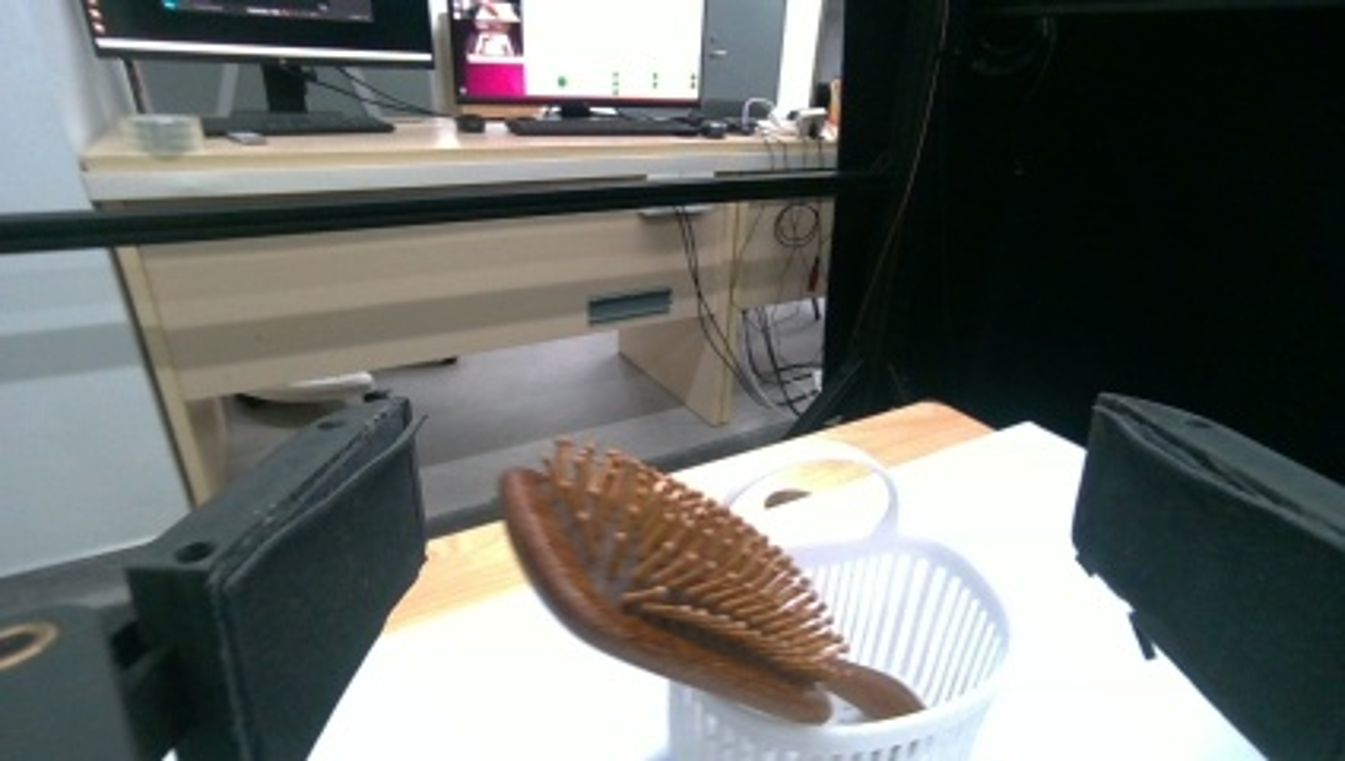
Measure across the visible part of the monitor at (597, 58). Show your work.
Actual size ~ 60.9 cm
Edge pixels: (452, 58), (702, 58)
Apparent size = 702 - 452 = 250 px
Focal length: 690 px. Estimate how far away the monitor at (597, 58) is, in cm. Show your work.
Distance from the camera = focal length * actual size / apparent size = 690 * 60.9 / 250 = 168.1 cm
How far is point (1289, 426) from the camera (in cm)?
109.4
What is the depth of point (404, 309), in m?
1.346
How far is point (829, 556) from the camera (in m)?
0.311
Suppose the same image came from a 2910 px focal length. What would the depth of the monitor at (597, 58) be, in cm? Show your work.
Distance from the camera = focal length * actual size / apparent size = 2910 * 60.9 / 250 = 708.9 cm
